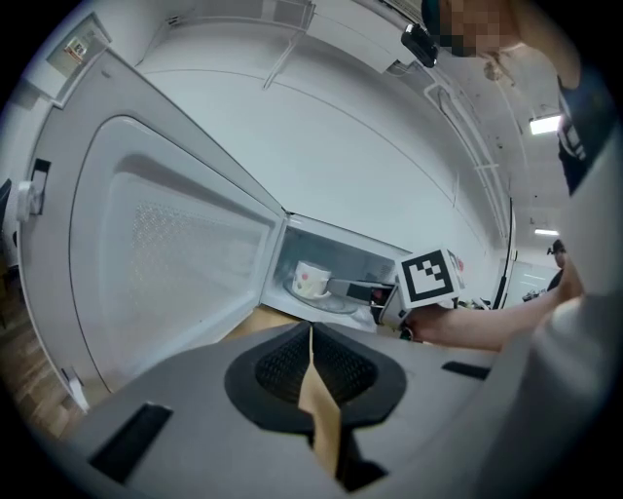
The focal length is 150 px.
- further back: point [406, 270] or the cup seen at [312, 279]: The cup seen at [312, 279]
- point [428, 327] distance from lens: 150 mm
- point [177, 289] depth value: 111 mm
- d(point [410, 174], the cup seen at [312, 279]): 1632 mm
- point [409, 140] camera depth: 1266 mm
